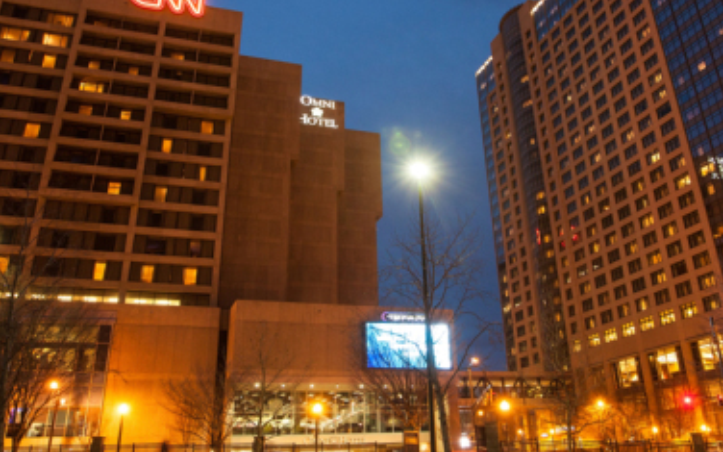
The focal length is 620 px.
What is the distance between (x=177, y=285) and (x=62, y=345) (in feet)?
96.7

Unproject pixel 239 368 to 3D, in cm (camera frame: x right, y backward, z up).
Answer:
(-1085, -5889, -1270)

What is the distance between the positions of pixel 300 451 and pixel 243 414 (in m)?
5.96

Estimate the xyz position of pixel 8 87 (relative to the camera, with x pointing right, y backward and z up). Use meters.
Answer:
(-41.69, -76.35, 16.76)

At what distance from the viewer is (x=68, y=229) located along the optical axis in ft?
227

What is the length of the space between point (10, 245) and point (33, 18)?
31.4 meters

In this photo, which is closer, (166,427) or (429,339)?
(429,339)

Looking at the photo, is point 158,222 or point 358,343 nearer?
point 358,343

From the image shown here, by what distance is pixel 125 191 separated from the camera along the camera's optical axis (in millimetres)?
75468

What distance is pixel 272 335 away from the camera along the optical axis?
203 ft

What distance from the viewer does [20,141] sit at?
75.0 metres

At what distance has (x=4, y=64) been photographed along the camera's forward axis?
77156mm

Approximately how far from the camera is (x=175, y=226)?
248ft

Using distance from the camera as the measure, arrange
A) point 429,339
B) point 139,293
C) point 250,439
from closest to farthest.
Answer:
1. point 429,339
2. point 250,439
3. point 139,293

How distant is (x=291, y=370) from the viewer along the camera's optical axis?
6117 cm

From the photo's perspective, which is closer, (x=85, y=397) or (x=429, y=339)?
(x=429, y=339)

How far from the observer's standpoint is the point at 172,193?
76651 millimetres

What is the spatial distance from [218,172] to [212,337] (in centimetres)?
2157

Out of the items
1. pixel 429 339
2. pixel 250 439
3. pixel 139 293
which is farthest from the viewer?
pixel 139 293

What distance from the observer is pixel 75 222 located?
72.2 metres

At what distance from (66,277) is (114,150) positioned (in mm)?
15958

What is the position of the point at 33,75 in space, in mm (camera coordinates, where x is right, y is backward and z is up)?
(-40547, -79488, 18963)

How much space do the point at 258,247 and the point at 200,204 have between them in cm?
908
